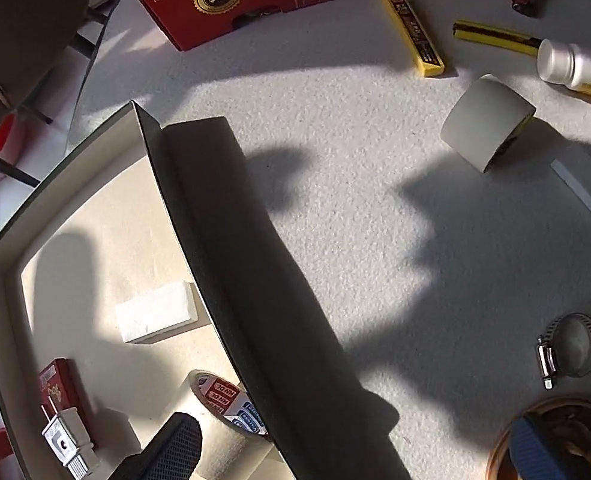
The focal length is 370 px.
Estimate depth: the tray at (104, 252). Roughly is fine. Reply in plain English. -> Close to 232 mm.
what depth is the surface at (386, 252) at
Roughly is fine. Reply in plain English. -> Roughly 194 mm from the viewpoint.
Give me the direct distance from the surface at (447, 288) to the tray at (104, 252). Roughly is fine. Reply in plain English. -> Around 219 mm, point to point.
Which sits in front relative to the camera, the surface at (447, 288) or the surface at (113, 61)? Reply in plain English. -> The surface at (447, 288), it seems.
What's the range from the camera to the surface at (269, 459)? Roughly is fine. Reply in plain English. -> Approximately 175 mm.
